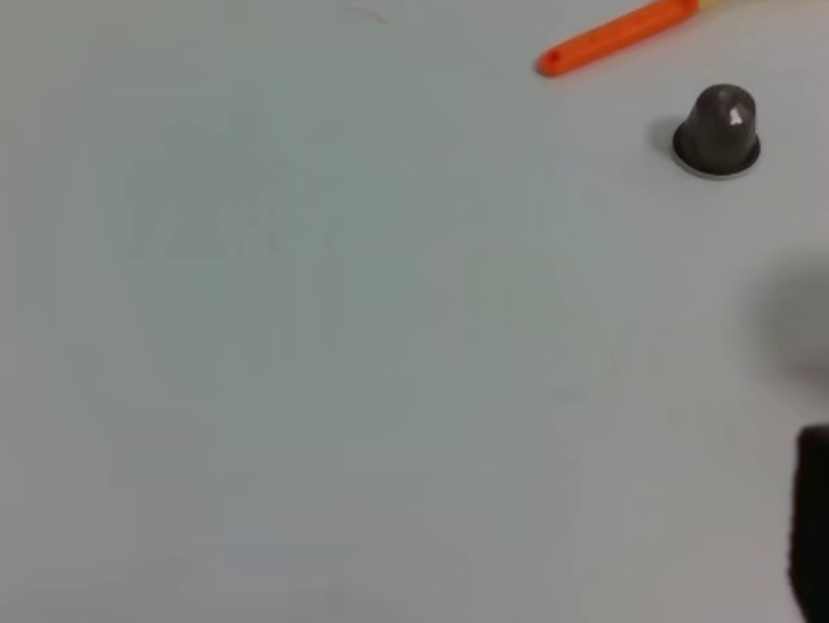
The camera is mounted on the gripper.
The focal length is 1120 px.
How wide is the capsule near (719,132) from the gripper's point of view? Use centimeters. 3.3
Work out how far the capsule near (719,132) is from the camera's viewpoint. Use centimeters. 46.8
